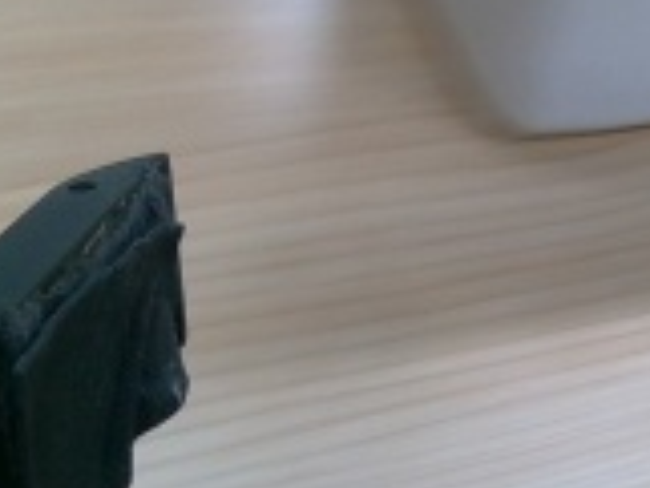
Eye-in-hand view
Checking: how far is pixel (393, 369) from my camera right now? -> 162 mm
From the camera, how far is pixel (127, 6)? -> 226 mm
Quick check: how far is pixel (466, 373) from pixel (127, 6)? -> 130 mm
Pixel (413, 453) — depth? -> 153 mm
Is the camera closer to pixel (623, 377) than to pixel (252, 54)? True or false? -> true
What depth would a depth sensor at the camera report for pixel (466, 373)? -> 162 mm
